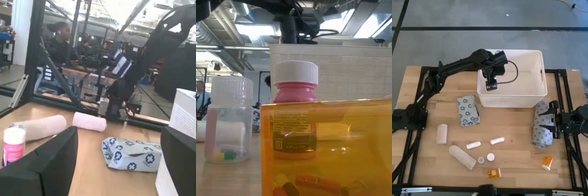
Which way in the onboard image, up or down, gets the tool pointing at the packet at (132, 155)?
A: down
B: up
A
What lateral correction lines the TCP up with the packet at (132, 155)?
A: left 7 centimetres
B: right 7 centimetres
B
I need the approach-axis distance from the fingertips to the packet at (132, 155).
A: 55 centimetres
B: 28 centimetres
B
